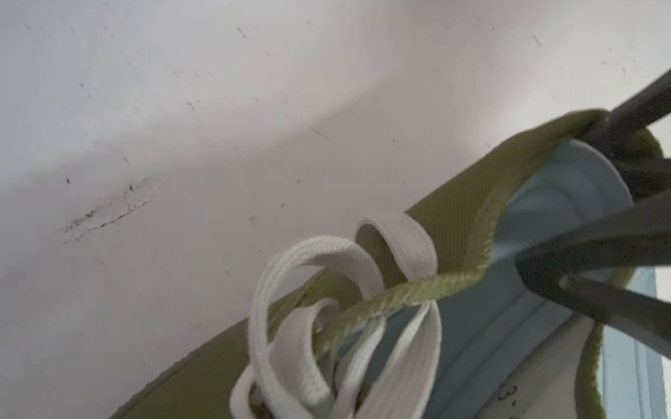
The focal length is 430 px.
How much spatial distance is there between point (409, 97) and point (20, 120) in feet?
0.62

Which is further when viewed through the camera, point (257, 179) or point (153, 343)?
point (257, 179)

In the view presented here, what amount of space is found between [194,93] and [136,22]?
40 millimetres

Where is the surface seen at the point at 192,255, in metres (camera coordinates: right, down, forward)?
(-0.062, 0.020, 0.194)

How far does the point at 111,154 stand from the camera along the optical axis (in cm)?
19.4

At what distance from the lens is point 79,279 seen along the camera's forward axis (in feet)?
0.59

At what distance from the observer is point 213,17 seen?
22.5cm

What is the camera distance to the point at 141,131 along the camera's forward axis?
0.20m

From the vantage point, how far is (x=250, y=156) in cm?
21.3

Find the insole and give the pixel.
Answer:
(496, 337)

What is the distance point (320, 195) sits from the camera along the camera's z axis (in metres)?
0.22

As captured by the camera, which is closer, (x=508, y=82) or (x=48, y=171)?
(x=48, y=171)

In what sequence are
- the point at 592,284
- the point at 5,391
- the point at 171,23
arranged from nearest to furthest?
the point at 592,284, the point at 5,391, the point at 171,23

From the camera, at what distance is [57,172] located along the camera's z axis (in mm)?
186

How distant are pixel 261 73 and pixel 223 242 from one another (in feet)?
0.28

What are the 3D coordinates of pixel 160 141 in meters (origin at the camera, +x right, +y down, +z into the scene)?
(-0.079, -0.029, 0.202)

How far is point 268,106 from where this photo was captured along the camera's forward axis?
22.3 centimetres

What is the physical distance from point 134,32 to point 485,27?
216mm
